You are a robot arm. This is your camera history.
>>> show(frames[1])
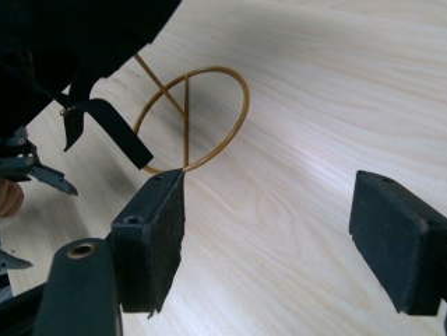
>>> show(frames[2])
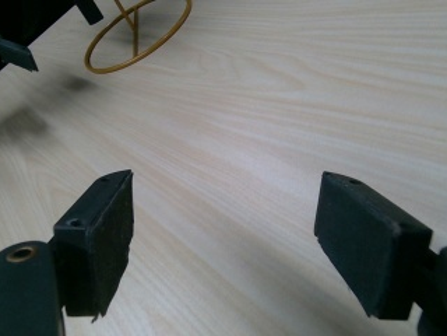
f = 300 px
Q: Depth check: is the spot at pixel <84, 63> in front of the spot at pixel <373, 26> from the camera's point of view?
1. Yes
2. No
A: 2
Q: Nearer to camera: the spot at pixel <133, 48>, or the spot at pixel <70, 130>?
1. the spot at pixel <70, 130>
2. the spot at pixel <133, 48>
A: 1
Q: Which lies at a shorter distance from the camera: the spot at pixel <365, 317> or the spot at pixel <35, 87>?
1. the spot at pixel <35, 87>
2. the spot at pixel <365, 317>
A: 2
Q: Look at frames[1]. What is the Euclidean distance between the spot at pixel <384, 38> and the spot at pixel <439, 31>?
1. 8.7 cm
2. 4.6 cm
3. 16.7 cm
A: 2
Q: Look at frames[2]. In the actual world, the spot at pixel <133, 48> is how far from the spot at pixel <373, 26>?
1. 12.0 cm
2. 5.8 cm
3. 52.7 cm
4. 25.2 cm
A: 4
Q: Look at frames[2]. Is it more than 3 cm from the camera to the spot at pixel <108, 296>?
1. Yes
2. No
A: 1
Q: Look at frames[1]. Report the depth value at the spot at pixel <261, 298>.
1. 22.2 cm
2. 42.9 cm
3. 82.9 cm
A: 1
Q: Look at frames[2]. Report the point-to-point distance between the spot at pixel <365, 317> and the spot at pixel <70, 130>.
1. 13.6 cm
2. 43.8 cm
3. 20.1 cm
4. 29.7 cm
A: 4
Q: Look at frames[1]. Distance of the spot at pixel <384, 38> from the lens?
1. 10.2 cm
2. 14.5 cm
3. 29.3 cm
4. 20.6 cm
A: 3
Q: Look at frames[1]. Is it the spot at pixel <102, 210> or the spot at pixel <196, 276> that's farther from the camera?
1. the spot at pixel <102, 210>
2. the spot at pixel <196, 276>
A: 1
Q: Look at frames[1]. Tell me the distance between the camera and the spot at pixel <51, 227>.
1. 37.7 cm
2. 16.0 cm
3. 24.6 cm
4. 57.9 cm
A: 1
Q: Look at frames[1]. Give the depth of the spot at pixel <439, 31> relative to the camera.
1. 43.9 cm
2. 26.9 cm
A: 2
